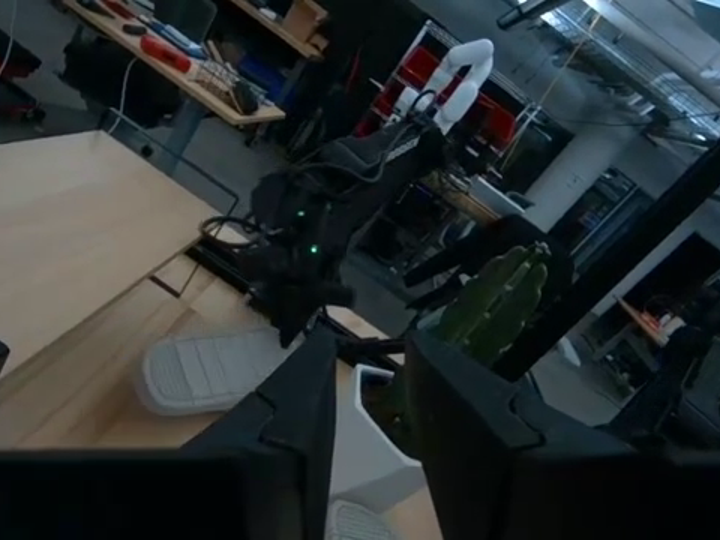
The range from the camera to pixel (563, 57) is 4.59 metres.
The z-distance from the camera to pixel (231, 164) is 3.59 metres.
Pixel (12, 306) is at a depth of 0.32 metres.
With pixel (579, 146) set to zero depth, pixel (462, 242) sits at -2.39 metres.
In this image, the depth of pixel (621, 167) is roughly 4.86 metres.
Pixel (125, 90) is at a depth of 2.27 metres.
